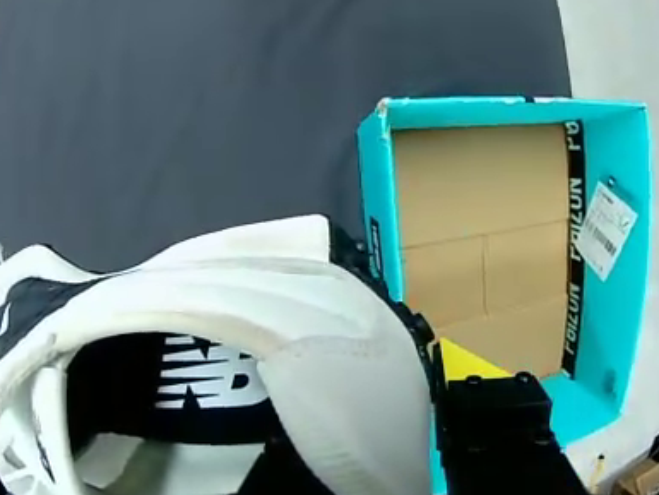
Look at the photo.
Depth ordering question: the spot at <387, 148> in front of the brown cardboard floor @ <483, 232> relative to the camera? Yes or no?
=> yes
